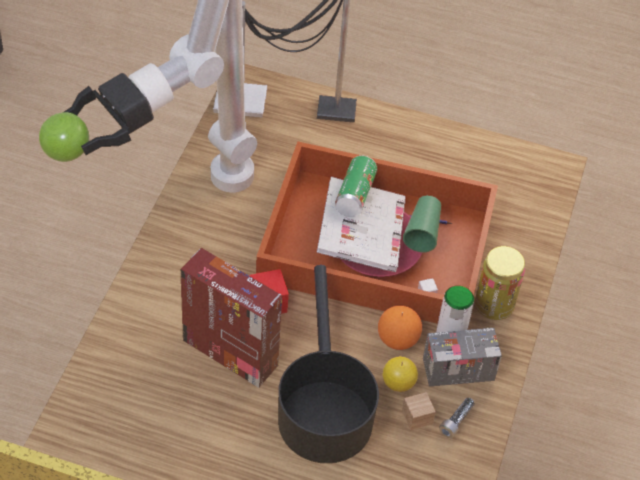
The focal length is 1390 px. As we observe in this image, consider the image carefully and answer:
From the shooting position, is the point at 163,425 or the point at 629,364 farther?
the point at 629,364

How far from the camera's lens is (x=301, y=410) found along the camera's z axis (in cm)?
241.2

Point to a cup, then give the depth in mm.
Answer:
(423, 225), 2574 mm

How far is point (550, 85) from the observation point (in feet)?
12.976

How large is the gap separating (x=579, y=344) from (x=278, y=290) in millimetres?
1147

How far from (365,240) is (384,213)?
0.322ft

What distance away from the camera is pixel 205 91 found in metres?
3.863

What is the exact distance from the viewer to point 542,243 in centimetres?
268.5

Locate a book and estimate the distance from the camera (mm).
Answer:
[364, 229], 2589 mm

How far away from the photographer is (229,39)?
2417mm

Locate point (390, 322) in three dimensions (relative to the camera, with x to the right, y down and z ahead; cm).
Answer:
(12.5, 14.7, 246.3)

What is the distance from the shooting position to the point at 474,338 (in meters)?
2.436

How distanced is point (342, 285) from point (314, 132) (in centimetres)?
43.2

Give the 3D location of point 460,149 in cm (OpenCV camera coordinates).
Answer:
(28.7, -18.5, 282.9)

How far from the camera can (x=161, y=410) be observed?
2.401 metres

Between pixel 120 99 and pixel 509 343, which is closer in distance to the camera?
pixel 120 99

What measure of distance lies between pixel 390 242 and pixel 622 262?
3.862 feet

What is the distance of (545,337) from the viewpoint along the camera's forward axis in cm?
339.8

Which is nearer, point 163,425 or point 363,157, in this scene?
point 163,425
